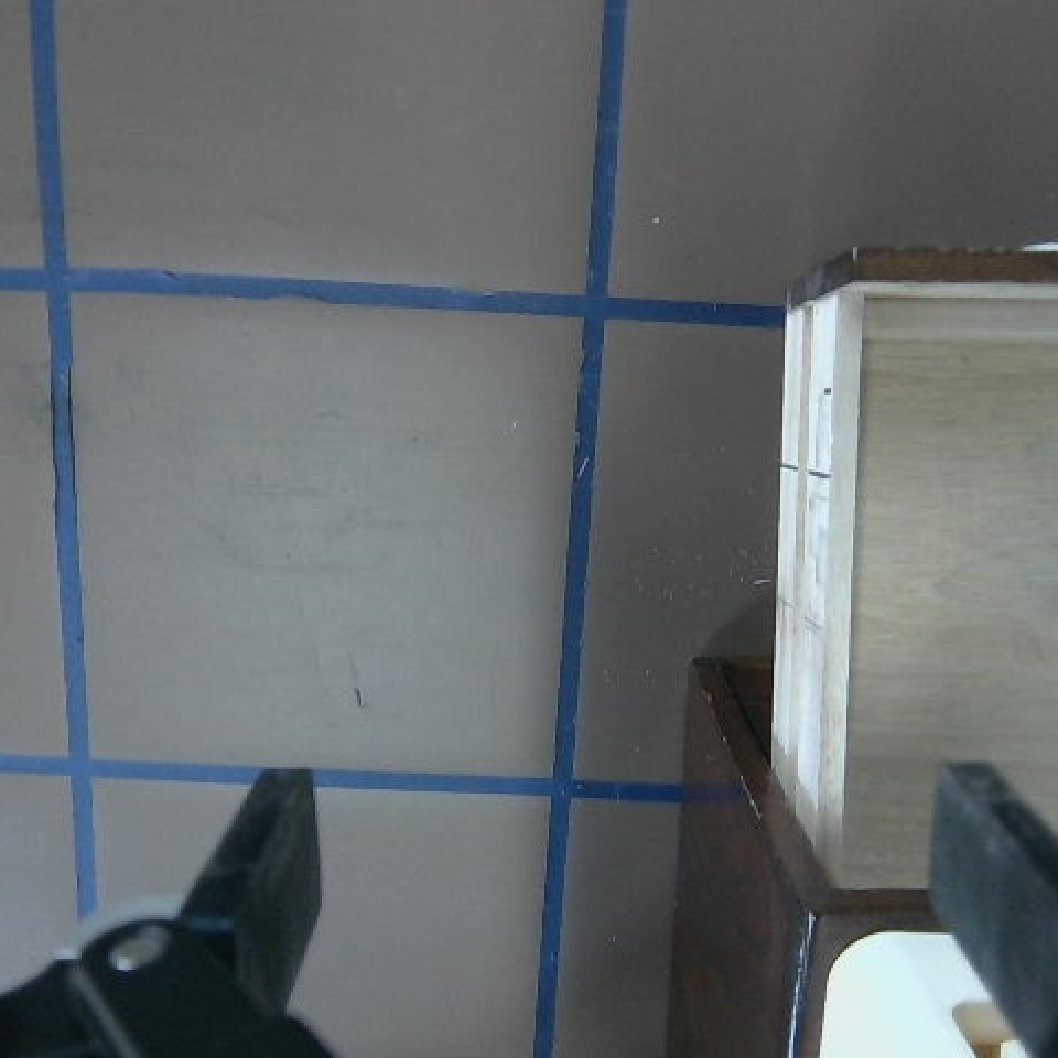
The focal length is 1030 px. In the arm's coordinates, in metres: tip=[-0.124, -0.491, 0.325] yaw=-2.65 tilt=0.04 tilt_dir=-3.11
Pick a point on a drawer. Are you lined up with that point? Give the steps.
Drawer: pixel (1017, 574)
Going straight down, the gripper lands at: (567, 455)
Gap right in the image: about 0.157 m
Gap up in the image: about -0.027 m
Image right, in the arm's axes = (cos(yaw), sin(yaw)) = (cos(-2.65), sin(-2.65)) = (-0.882, -0.472)
Image up, in the arm's axes = (-sin(yaw), cos(yaw)) = (0.472, -0.882)
Move = gap right * image right + gap up * image up = 0.157 * (-0.882, -0.472) + (-0.027) * (0.472, -0.882) = (-0.151, -0.050) m
Goal = tip + move = (-0.124, -0.491) + (-0.151, -0.050) = (-0.275, -0.541) m
Length of the move = sqrt((-0.151)^2 + (-0.050)^2) = 0.159 m
Lined up (within 0.02 m)? 0.159 >= 0.02, so no
